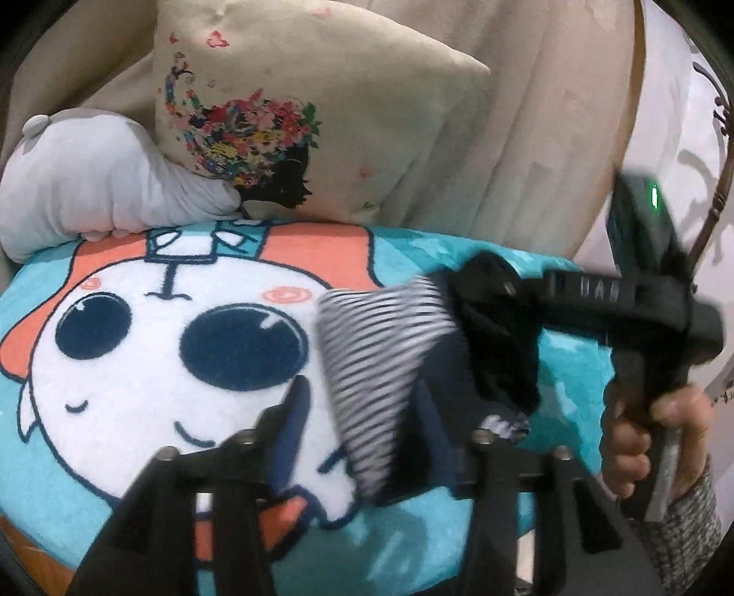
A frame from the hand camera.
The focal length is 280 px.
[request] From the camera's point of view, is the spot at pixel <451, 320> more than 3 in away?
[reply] Yes
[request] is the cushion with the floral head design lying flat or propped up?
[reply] it's propped up, leaning against the curtain.
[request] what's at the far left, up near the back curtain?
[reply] a pale grey plush pillow
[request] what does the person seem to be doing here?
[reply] handling clothing with a handheld gripper
